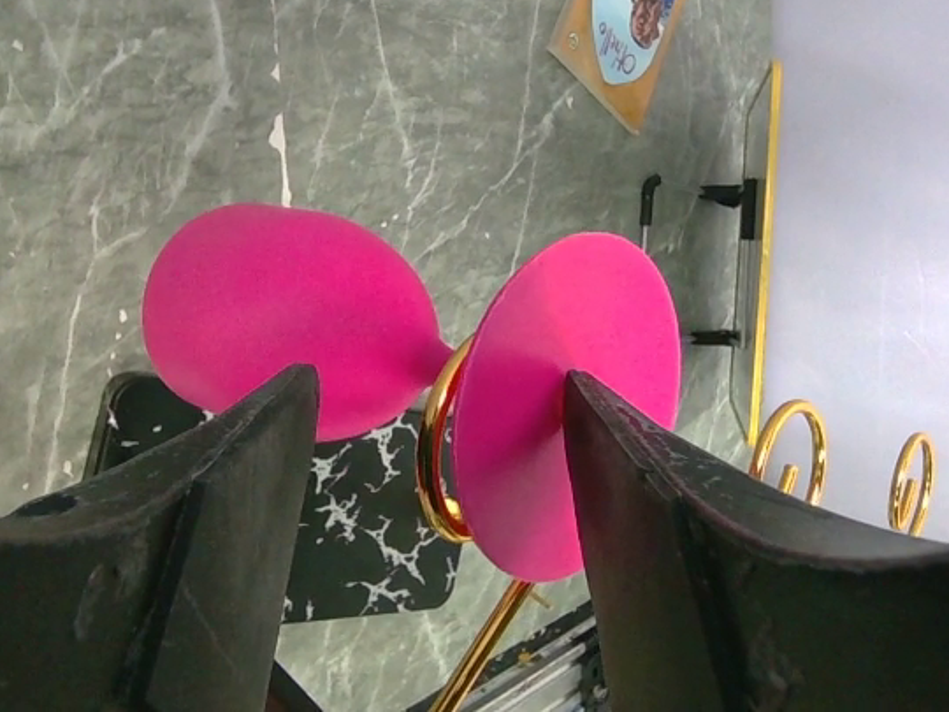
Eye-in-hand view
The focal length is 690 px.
Along the approach direction, how far is the gold curl hook seen at (905, 505) past the fingertips (cm)?
6.4
Relative to the gripper, how far over to the left or right is the gold curl hook seen at (905, 505) (cm)?
23.5 to the right
